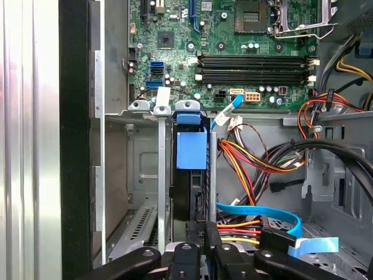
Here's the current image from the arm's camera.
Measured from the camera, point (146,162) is thirty-two centimetres away.
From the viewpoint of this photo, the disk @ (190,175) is seventeen centimetres away.
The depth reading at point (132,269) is ten centimetres.
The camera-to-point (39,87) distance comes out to thirty-two centimetres.
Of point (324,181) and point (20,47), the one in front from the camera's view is point (324,181).
